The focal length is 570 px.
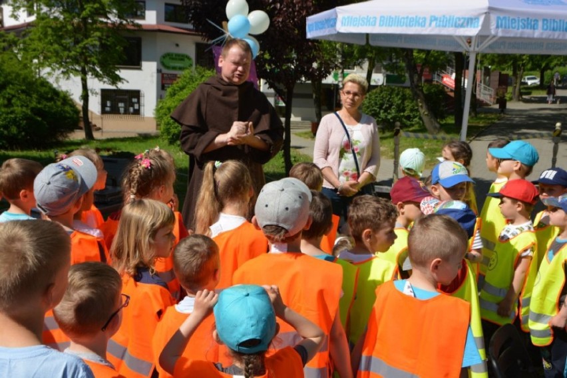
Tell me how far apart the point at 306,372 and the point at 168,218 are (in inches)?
39.0

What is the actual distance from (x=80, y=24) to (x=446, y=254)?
25.1 meters

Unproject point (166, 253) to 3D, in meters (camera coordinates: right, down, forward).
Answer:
(-0.58, 0.32, 2.79)

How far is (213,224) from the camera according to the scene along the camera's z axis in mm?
3260

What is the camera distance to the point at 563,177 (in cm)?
404

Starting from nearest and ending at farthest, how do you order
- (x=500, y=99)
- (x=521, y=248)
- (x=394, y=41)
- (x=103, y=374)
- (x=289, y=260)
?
1. (x=103, y=374)
2. (x=289, y=260)
3. (x=521, y=248)
4. (x=394, y=41)
5. (x=500, y=99)

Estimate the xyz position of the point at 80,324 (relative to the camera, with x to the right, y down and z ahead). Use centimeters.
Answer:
(-68, 46, 190)

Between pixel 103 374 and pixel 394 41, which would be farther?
pixel 394 41

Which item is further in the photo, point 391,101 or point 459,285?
point 391,101

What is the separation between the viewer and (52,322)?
8.07 ft

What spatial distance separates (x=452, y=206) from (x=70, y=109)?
20.7 meters

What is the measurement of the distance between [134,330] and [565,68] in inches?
3130

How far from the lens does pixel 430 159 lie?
14805mm

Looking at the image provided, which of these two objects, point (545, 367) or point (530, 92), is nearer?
point (545, 367)

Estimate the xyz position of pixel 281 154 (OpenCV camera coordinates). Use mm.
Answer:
(-45, -933, 15273)

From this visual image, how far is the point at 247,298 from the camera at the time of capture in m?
1.86

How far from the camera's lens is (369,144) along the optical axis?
4.89 m

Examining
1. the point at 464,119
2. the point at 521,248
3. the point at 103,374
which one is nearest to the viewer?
the point at 103,374

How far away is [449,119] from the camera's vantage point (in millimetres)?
28469

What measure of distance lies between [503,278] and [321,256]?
154 centimetres

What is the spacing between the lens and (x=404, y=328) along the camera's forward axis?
236 centimetres

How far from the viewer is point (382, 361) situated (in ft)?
7.93

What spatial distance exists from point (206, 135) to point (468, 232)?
1924 millimetres
